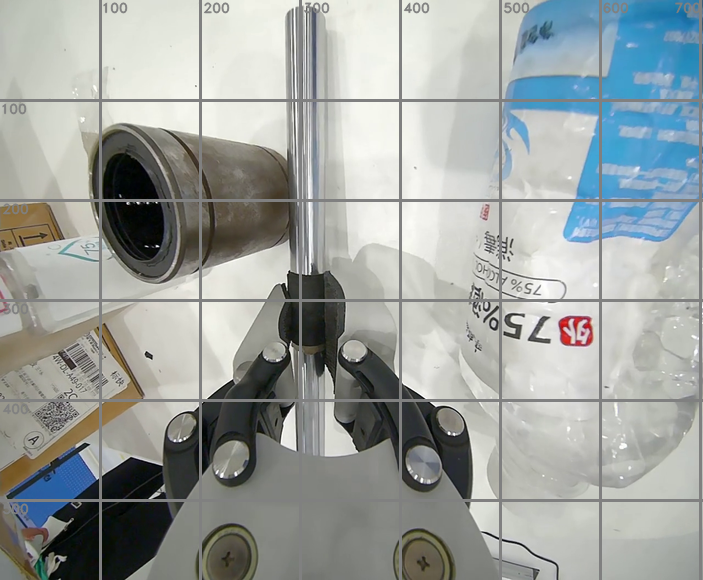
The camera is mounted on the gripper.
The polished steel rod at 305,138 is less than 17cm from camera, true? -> Yes
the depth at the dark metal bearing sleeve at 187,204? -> ~8.2cm
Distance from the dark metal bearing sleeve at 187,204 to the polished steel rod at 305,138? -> ~5.0cm
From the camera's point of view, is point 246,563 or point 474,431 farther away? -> Point 474,431
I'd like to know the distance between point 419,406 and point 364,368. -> ~2.0cm
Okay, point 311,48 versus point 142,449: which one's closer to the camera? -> Point 311,48
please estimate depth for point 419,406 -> ~7.8cm
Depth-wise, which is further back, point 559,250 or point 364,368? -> Point 364,368
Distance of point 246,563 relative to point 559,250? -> ~8.4cm
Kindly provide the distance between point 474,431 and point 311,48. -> ~18.5cm
